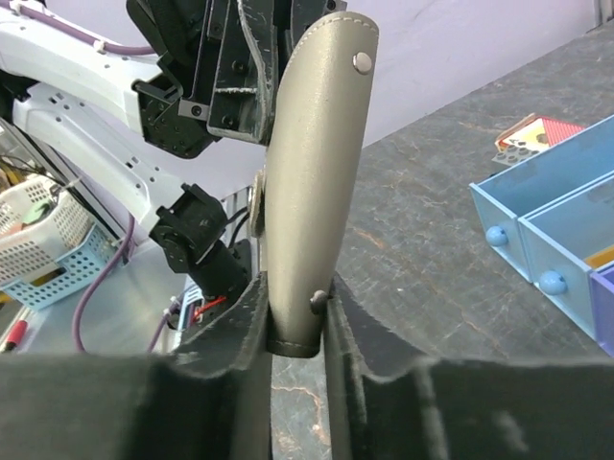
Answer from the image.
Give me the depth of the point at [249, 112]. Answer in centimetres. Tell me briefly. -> Roughly 21.7 centimetres from the viewpoint.
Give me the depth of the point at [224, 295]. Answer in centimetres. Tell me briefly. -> Roughly 55.1 centimetres from the viewpoint.
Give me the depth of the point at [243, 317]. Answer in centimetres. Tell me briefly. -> Roughly 9.8 centimetres from the viewpoint.
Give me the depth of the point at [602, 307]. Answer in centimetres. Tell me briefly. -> Roughly 26.8 centimetres from the viewpoint.
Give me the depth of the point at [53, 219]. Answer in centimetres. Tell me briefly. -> Roughly 74.9 centimetres from the viewpoint.
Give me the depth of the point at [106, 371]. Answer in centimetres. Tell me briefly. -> Roughly 3.3 centimetres from the viewpoint.
